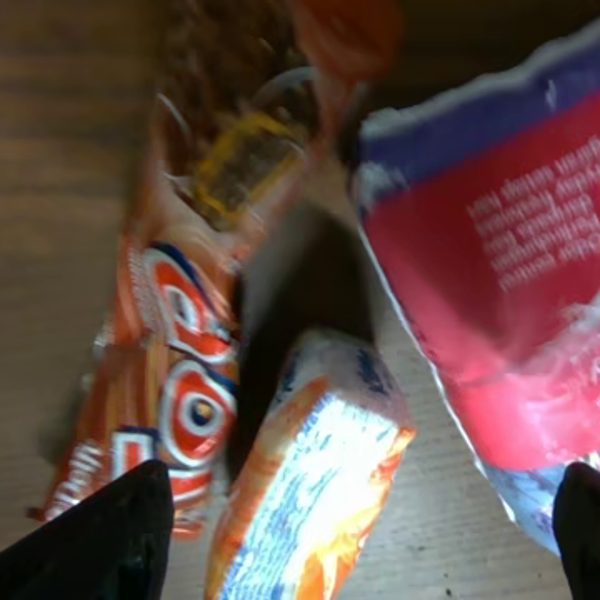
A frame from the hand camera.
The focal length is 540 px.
Operator: In the left-right direction, how far is the small orange packet at <274, 60> from the fingers?
Robot: 0.8 inches to the left.
Operator: Suppose you drive the end effector forward by 3.8 inches. Would you still come up short of the small orange packet at <274, 60>?
Robot: No.
